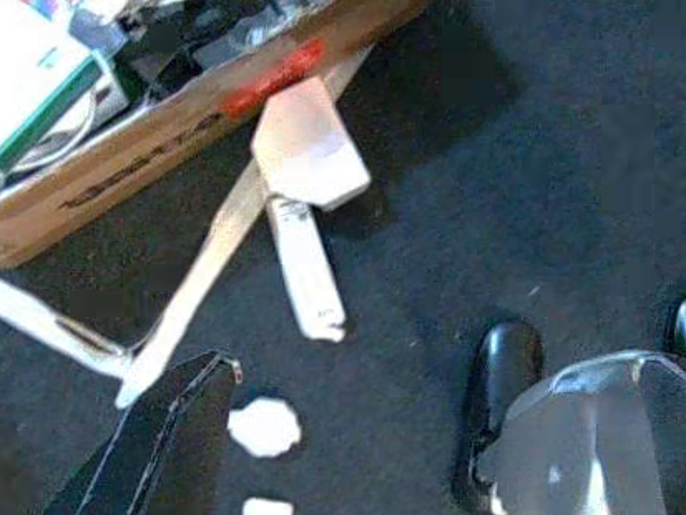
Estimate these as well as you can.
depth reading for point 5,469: 66.4 centimeters
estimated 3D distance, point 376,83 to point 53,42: 28.5 centimeters
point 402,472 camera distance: 65.8 centimeters
